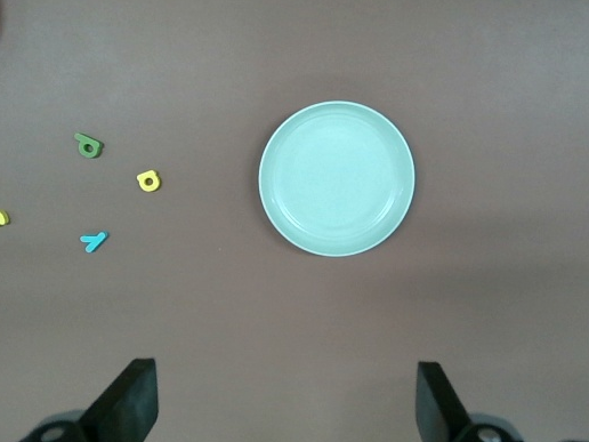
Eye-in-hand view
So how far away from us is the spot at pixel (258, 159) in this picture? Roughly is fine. ~58 cm.
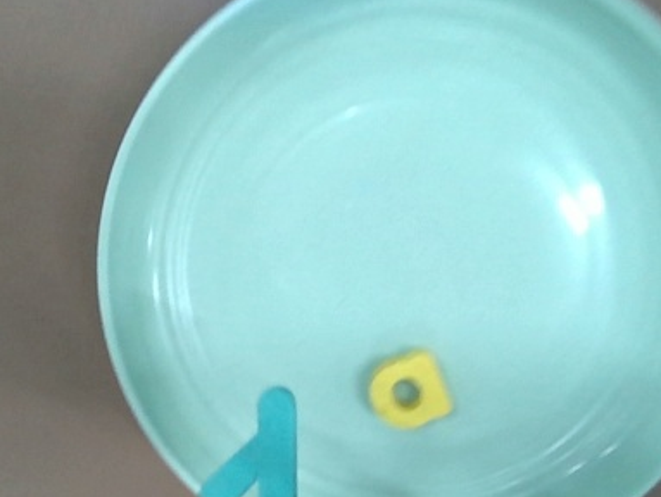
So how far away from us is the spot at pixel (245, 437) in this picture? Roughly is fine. ~23 cm.
